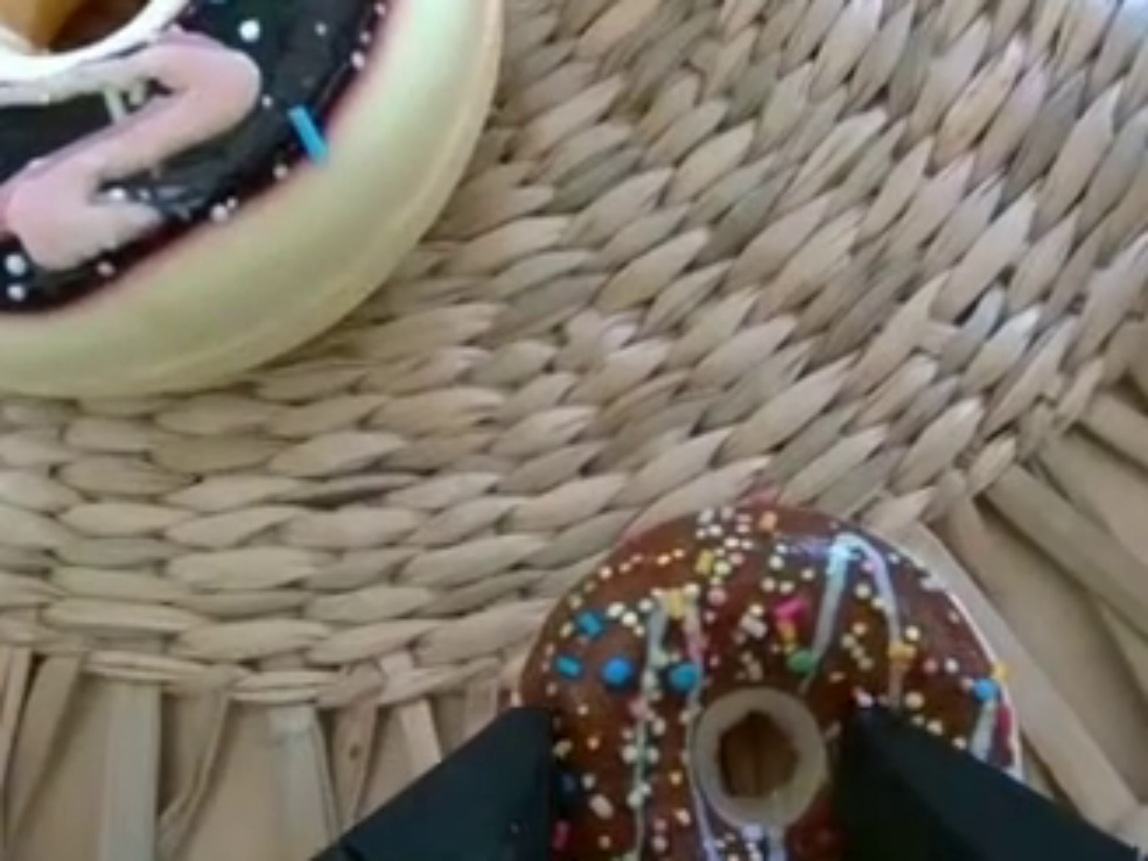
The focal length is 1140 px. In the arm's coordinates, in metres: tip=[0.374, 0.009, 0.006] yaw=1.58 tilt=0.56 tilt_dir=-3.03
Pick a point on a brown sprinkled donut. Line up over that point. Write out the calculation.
Brown sprinkled donut: pixel (757, 621)
Spot straight below the gripper: (668, 758)
Offset right in the image: about 0.008 m
Offset up in the image: about 0.012 m
Image right, in the arm's axes = (cos(yaw), sin(yaw)) = (cos(1.58), sin(1.58)) = (-0.009, 1.000)
Image up, in the arm's axes = (-sin(yaw), cos(yaw)) = (-1.000, -0.009)
Move = offset right * image right + offset up * image up = 0.008 * (-0.009, 1.000) + 0.012 * (-1.000, -0.009) = (-0.012, 0.008) m
New position = tip + move = (0.374, 0.009) + (-0.012, 0.008) = (0.362, 0.017) m
Distance to move = sqrt((-0.012)^2 + 0.008^2) = 0.014 m
Already lined up (within 0.02 m)? 0.014 < 0.02, so yes
